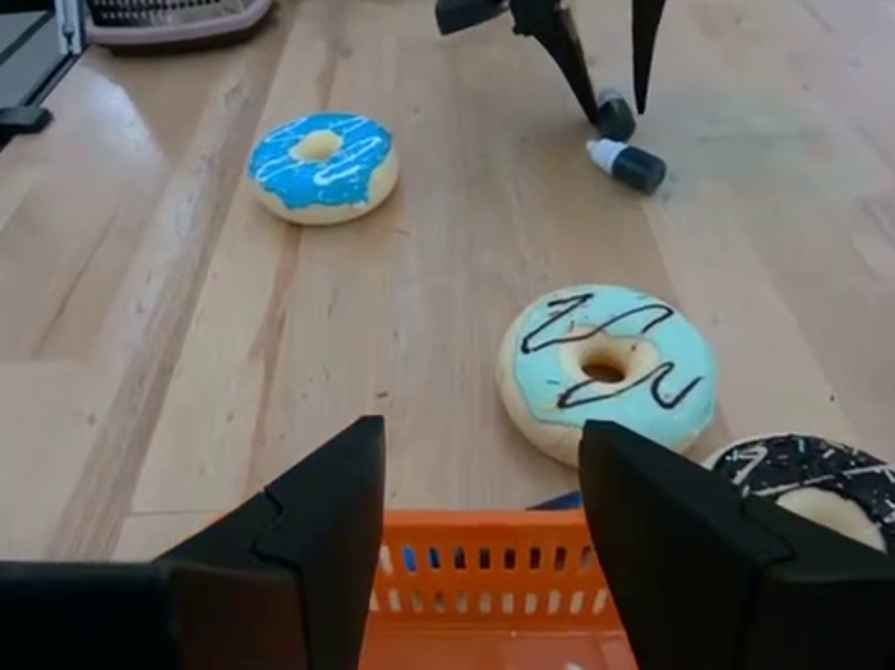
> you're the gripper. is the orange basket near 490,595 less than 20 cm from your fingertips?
yep
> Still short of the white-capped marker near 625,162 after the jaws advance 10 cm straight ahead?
yep
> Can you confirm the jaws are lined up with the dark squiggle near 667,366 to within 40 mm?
nope
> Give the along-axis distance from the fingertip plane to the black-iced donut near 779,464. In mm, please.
70 mm
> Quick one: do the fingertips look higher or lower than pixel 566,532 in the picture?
higher
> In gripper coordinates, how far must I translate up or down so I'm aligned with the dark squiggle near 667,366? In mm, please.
down: 32 mm
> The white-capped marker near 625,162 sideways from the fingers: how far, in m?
right: 0.099 m
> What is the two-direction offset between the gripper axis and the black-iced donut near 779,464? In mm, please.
right: 102 mm, down: 49 mm
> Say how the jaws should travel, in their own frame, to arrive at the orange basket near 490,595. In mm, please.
right: 9 mm, down: 78 mm, forward: 46 mm
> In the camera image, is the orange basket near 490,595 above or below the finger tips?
below
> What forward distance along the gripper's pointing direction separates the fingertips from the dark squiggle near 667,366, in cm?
10.8 cm
